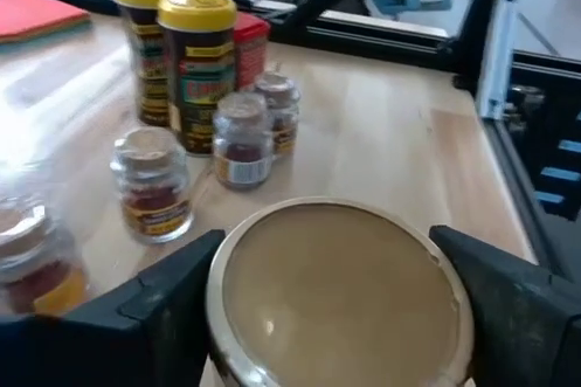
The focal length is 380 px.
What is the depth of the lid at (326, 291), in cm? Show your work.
Physical size ≈ 5.7 cm
Edge pixels: (206, 291), (465, 291)
Size in pixels = 465 - 206 = 259 px
Distance = focal length · physical size / size in pixels = 380 · 5.7 / 259 = 8.4 cm
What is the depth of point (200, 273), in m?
0.081
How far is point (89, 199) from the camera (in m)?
0.248
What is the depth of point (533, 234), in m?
0.264
